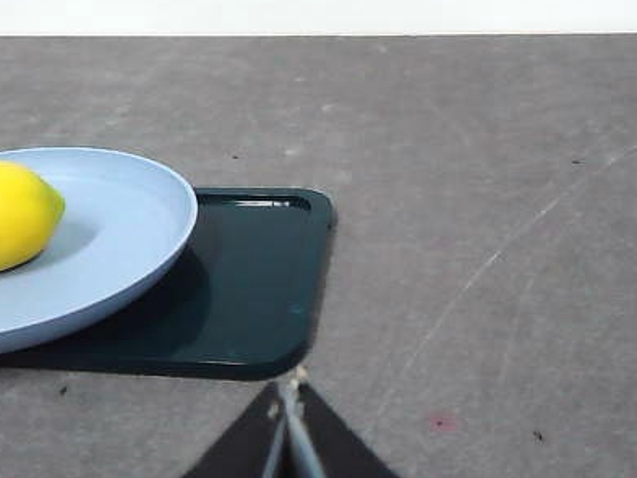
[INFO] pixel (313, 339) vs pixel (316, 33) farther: pixel (316, 33)
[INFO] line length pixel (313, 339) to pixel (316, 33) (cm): 49.9
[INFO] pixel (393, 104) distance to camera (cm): 58.8
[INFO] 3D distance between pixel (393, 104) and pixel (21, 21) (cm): 44.6
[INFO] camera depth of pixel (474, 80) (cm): 63.1
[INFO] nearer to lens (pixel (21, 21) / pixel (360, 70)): pixel (360, 70)
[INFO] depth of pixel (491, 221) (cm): 42.6
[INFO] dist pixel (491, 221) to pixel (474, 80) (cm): 24.2
